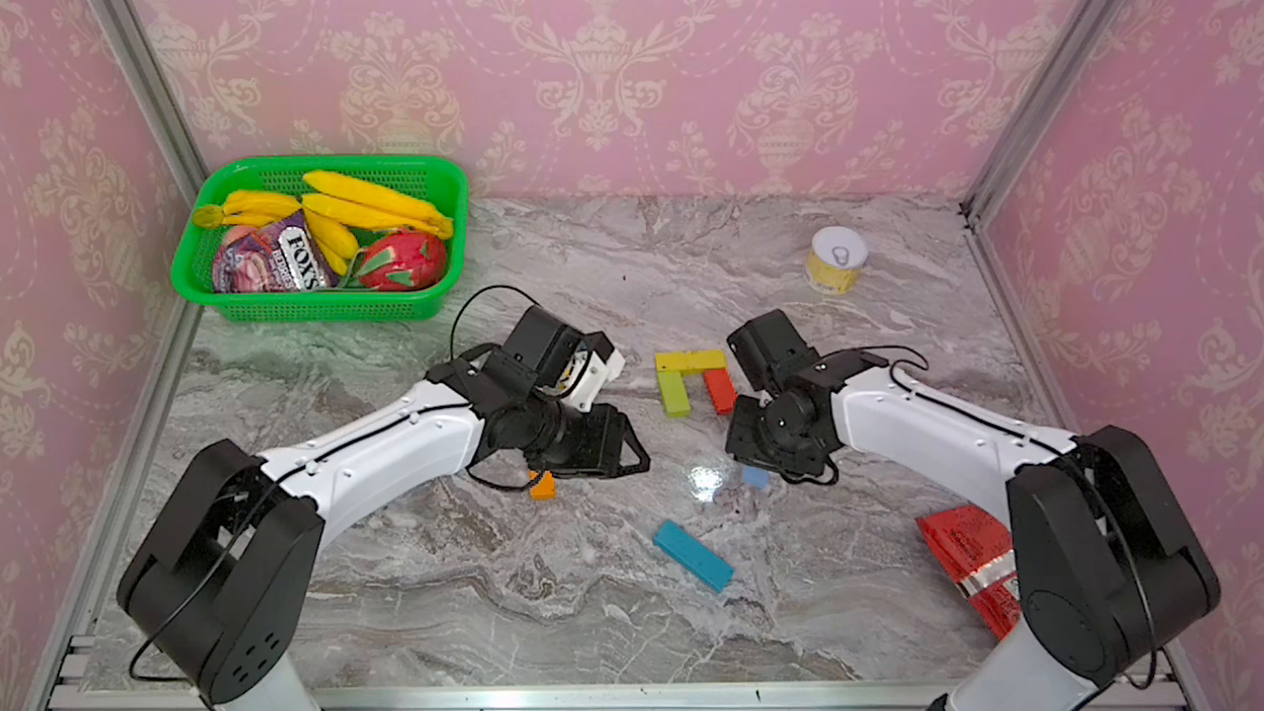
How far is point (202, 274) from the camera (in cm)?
107.6
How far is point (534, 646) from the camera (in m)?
0.84
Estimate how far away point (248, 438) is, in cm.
98.9
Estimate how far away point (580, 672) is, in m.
0.82
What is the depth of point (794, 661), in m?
0.82
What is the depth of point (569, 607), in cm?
85.8
